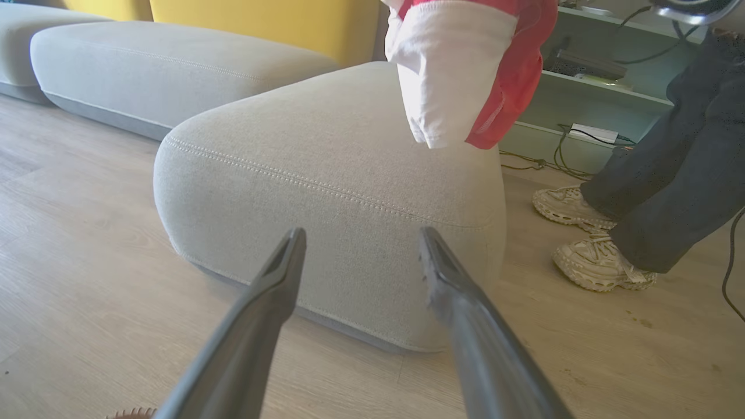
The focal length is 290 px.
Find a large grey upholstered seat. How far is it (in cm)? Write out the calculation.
Pixel: (304, 157)
Opposite edges: (194, 117), (501, 262)
Size in the image = √((501 − 194)² + (262 − 117)²) = 340 px
Real size ≈ 51.3 cm
Depth = focal length × real size / size in the image = 290 × 51.3 / 340 = 43.8 cm
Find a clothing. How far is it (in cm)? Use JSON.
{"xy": [668, 190], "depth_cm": 65.8}
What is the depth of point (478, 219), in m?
0.36
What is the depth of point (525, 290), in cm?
74.6
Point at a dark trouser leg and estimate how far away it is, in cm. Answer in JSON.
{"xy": [640, 173], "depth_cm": 83.9}
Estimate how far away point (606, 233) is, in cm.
81.8
